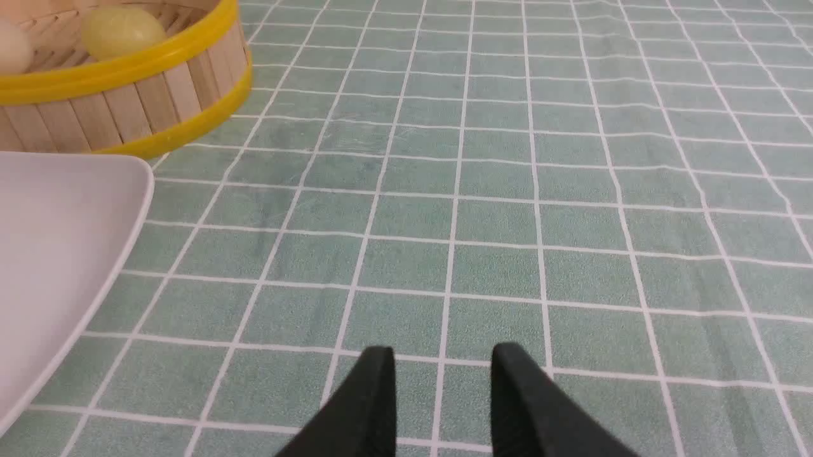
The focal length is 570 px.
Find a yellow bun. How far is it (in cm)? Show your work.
Position in the image: (122, 29)
Edges: (81, 38), (157, 19)
Size in the image = √((157 - 81)² + (38 - 19)²) = 78 px
True size ≈ 5.2 cm
Distance from the camera = focal length · true size / size in the image = 570 · 5.2 / 78 = 38.0 cm
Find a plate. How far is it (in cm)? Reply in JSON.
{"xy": [74, 195], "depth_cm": 33.5}
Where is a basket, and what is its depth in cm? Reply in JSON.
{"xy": [134, 103], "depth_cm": 35.6}
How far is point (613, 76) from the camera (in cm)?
46.1
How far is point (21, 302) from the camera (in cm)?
28.0
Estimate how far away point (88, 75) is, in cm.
33.3
